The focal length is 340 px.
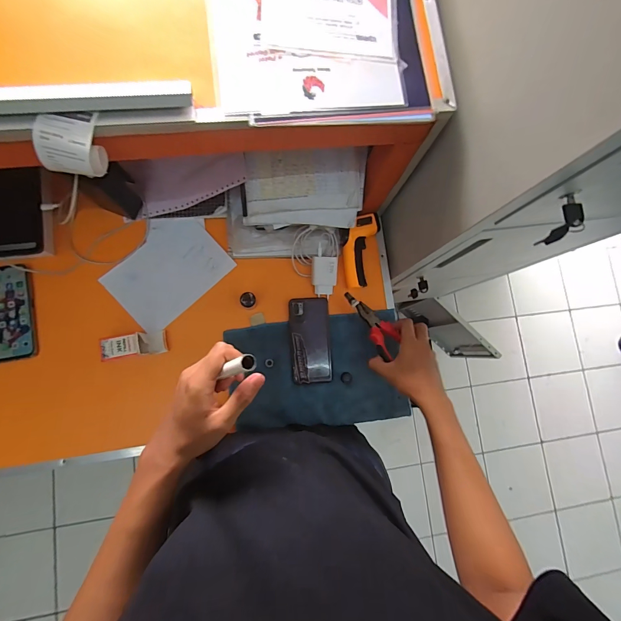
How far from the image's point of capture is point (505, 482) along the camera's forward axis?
4.914ft

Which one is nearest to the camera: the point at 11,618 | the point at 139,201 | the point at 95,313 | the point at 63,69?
the point at 139,201

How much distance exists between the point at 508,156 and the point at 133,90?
0.41 metres

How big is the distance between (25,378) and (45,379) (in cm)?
3.4

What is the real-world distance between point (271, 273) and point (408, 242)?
0.28 m

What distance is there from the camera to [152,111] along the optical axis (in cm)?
36.4

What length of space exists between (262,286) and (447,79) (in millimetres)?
432

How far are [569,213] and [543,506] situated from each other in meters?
1.69

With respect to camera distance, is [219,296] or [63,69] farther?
[63,69]

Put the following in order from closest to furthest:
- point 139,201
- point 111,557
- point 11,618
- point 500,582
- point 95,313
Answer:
point 111,557 → point 500,582 → point 139,201 → point 95,313 → point 11,618

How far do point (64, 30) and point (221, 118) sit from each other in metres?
0.80

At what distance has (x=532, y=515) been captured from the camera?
4.847ft

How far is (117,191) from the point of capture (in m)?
0.59

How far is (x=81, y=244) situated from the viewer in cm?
64.2

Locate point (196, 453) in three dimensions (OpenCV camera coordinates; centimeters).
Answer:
(-12.0, 15.0, 35.2)

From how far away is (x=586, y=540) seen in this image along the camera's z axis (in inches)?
59.55

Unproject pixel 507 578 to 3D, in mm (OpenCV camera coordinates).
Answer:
(225, 306, 383)

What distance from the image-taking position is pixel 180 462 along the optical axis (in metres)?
0.35

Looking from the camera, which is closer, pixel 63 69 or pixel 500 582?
pixel 500 582

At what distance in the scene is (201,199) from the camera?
630mm

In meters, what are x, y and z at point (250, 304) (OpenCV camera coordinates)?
(-0.111, -0.012, 0.624)

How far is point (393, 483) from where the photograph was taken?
1024mm
